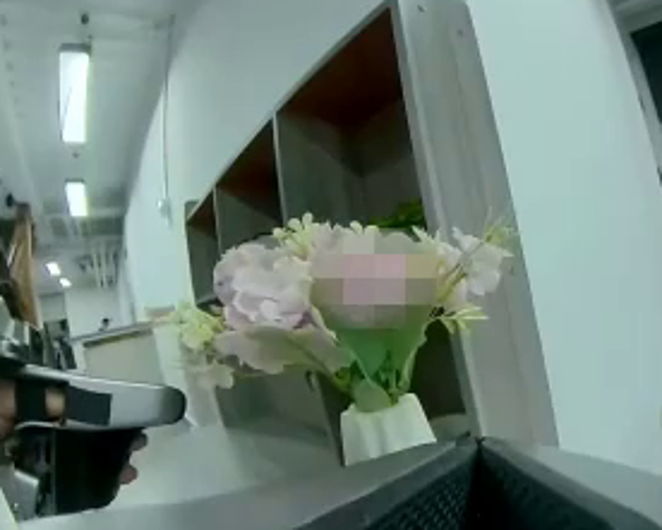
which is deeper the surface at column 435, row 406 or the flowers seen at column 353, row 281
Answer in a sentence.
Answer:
When the surface at column 435, row 406 and the flowers seen at column 353, row 281 are compared by camera distance, the farther is the surface at column 435, row 406.
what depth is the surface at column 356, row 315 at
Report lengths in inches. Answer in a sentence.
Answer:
Looking through the camera, the surface at column 356, row 315 is about 6.8 inches away.
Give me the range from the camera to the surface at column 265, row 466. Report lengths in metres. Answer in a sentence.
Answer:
The surface at column 265, row 466 has a depth from the camera of 0.707 metres.
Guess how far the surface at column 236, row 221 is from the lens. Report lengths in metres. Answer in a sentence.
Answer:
Relative to the camera, the surface at column 236, row 221 sits at a depth of 0.802 metres.
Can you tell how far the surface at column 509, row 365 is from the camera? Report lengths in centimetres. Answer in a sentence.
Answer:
The z-distance from the camera to the surface at column 509, row 365 is 29.7 centimetres.
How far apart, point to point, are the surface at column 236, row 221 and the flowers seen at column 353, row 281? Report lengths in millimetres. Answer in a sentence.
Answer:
The surface at column 236, row 221 and the flowers seen at column 353, row 281 sit about 674 millimetres from each other.
